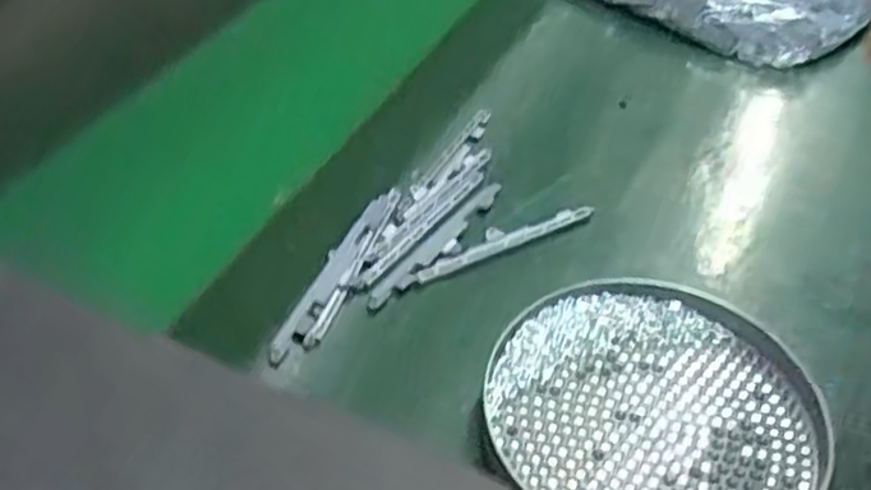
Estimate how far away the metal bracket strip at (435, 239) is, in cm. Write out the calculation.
Opposite edges: (367, 308), (501, 186)
Physical span ≈ 7.7 cm
Apparent span = √((501 - 367)² + (308 - 186)²) = 181 px
Focal length ≈ 860 px
Distance = focal length · physical span / apparent span = 860 · 7.7 / 181 = 36.6 cm
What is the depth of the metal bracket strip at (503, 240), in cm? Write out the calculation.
Opposite edges: (414, 277), (589, 206)
Physical span ≈ 8.2 cm
Apparent span = √((589 - 414)² + (277 - 206)²) = 189 px
Distance = focal length · physical span / apparent span = 860 · 8.2 / 189 = 37.3 cm
